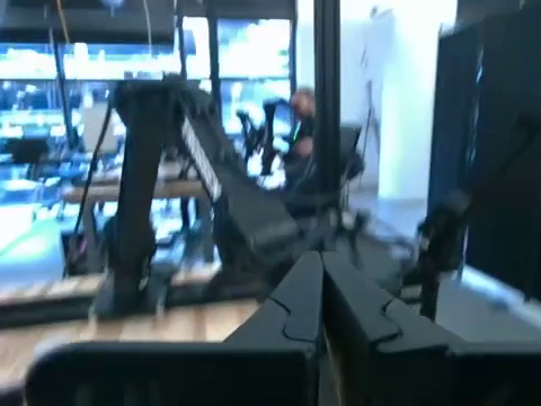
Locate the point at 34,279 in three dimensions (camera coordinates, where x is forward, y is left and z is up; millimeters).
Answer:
(2791, 1762, -570)

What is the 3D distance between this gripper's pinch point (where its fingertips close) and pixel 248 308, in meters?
0.56

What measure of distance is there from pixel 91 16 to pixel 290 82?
2.26 meters

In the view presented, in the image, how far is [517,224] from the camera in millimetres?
2122

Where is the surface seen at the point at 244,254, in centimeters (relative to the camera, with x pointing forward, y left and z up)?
(33.0, 2.3, -4.6)

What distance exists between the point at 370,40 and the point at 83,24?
3.11 metres

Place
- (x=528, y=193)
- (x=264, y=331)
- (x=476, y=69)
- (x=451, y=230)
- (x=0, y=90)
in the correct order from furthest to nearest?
(x=0, y=90), (x=476, y=69), (x=528, y=193), (x=451, y=230), (x=264, y=331)

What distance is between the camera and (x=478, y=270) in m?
2.49

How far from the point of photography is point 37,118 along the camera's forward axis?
12.993ft

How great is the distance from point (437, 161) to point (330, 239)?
2.73 m

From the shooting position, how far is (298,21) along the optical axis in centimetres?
426.6

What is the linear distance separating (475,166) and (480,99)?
423mm

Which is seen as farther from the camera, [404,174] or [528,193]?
[404,174]

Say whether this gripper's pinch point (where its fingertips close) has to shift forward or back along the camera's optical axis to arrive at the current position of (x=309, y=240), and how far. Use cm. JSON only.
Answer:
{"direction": "forward", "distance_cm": 17.9}

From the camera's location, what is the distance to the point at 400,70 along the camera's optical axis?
3.80 m

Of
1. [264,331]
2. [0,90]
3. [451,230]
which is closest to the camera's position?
[264,331]

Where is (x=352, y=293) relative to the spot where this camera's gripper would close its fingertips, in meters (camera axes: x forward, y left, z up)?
(-0.032, -0.002, 0.001)

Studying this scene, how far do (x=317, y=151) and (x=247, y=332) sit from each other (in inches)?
23.39

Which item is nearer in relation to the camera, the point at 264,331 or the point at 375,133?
the point at 264,331

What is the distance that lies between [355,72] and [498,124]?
2306 millimetres

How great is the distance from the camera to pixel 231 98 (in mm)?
4343

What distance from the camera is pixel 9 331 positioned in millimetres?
607

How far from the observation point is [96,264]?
6.903 feet

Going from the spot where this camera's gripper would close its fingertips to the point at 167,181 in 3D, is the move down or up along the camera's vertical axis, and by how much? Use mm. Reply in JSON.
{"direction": "up", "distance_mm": 132}

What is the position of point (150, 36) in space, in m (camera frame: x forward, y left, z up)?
(4.102, 1.323, 1.838)

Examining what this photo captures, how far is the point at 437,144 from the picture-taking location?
268.5 centimetres

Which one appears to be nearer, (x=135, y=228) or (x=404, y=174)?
(x=135, y=228)
